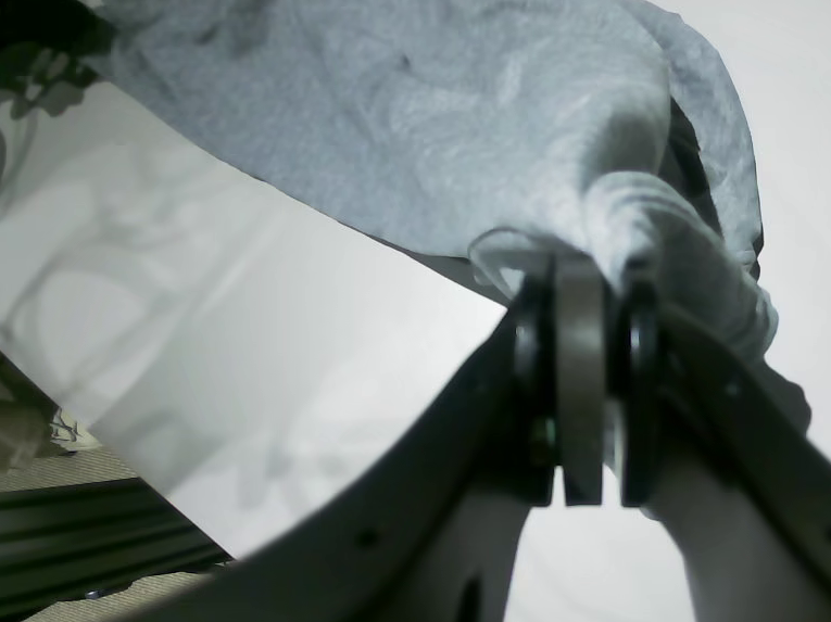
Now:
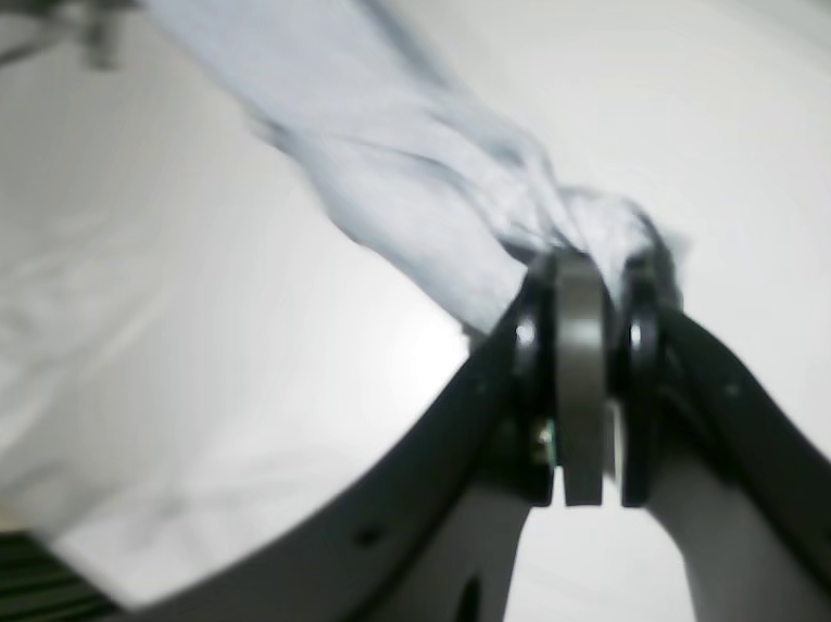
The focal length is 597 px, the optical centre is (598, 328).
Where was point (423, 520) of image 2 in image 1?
on the gripper
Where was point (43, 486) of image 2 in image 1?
[155, 437]
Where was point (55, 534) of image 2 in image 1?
[168, 486]
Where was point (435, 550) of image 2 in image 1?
on the gripper
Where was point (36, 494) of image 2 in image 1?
[148, 444]
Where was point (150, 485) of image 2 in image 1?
[255, 440]
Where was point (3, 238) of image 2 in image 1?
[107, 177]
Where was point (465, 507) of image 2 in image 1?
on the gripper
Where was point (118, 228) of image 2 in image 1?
[213, 161]
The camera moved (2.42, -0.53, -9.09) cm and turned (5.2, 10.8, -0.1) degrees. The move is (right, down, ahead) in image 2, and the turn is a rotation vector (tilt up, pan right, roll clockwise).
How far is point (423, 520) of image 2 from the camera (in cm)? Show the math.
Match in image 1: it moves with the camera, so can't triangulate
Estimated depth ≈ 6.1 cm
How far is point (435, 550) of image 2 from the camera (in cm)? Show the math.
Match in image 1: it moves with the camera, so can't triangulate
Estimated depth ≈ 6.0 cm
